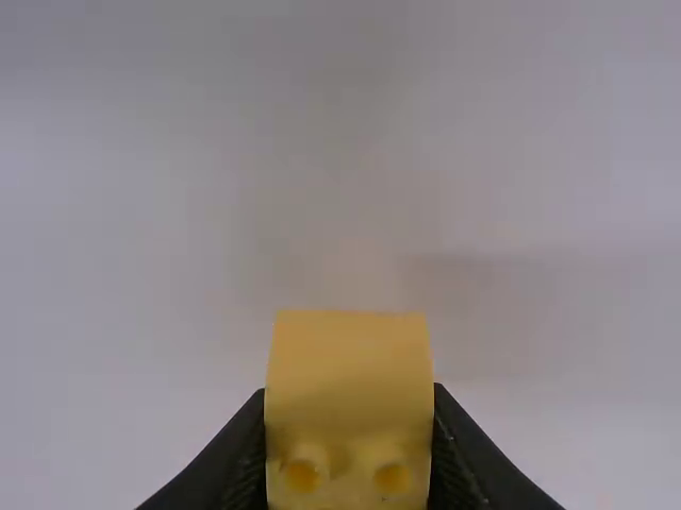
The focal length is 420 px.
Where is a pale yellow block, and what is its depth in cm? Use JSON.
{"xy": [348, 392], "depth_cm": 7.7}
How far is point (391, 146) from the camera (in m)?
0.112
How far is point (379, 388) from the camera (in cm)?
7.8
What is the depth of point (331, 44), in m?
0.102
